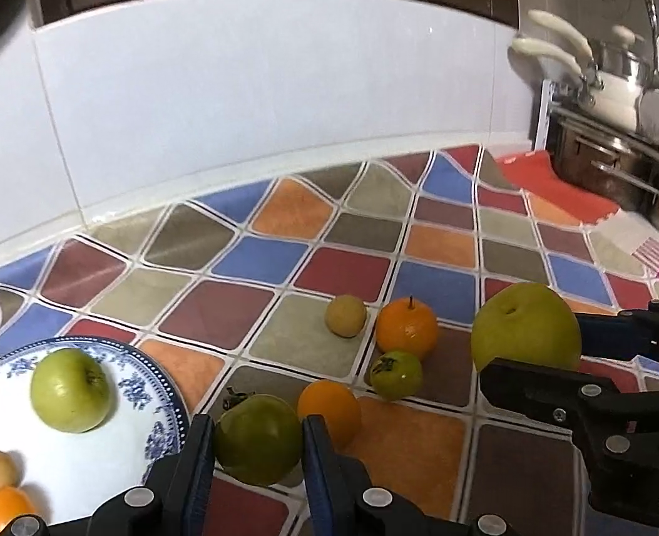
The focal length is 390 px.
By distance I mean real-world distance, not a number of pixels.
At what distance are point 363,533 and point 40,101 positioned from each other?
0.374m

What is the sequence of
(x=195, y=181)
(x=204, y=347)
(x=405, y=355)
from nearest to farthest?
(x=405, y=355) < (x=204, y=347) < (x=195, y=181)

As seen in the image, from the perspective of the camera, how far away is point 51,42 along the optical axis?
225 millimetres

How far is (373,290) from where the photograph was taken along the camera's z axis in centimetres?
30.3

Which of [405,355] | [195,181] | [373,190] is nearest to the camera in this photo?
[405,355]

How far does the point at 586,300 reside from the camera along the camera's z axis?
305 millimetres

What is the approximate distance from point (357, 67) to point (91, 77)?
282mm

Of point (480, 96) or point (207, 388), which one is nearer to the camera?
point (207, 388)

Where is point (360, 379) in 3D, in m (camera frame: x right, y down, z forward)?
(0.020, 0.067, 0.227)

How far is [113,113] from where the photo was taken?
29.1 cm

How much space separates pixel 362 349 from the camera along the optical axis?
24.8 centimetres

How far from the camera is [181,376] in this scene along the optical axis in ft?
0.730

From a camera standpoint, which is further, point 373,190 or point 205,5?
point 373,190

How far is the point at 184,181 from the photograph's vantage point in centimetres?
36.0

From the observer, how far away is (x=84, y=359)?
0.180 m

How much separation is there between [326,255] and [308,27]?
0.805ft

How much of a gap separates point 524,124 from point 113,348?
727 mm

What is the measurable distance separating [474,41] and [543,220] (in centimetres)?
27.7

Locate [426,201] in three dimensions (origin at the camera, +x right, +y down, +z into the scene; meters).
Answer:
(0.118, -0.081, 0.453)

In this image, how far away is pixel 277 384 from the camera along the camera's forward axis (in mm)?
222

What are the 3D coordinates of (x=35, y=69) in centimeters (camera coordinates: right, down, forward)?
(-23.6, -18.8, 22.8)

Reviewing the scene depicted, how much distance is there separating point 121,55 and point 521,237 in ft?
1.432

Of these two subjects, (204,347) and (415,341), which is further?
(204,347)
